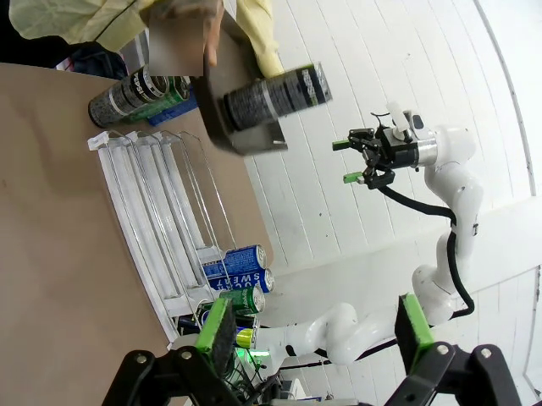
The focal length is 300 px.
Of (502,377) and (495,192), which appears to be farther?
(495,192)

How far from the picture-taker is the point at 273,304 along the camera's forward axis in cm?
218.7

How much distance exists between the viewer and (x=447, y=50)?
1562 mm

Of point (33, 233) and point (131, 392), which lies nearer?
point (131, 392)

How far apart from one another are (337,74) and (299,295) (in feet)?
5.01

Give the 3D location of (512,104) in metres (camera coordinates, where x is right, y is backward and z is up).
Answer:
(1.616, -1.548, 0.780)

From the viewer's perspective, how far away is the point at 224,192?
872 millimetres

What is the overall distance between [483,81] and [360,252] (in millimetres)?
1472

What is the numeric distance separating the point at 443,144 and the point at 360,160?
135.6cm

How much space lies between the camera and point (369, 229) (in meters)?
1.98

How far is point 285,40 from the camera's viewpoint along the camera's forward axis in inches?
69.63

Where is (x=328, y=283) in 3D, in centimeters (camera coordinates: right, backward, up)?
(35.6, -205.7, -45.3)

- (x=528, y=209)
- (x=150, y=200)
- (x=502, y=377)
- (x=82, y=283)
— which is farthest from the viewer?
(x=528, y=209)

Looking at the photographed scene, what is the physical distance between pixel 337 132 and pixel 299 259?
0.91 meters

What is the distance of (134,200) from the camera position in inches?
19.11

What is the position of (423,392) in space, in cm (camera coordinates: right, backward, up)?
(4.3, -7.2, -5.1)

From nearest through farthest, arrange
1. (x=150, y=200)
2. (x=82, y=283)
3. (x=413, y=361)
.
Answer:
(x=413, y=361) < (x=82, y=283) < (x=150, y=200)

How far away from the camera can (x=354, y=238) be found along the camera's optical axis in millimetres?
2018

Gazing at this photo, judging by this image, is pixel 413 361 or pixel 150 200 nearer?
pixel 413 361

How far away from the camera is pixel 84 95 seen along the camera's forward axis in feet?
1.35

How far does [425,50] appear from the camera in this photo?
1.60m

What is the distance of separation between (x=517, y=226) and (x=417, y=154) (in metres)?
1.86

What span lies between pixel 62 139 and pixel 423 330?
0.48 meters
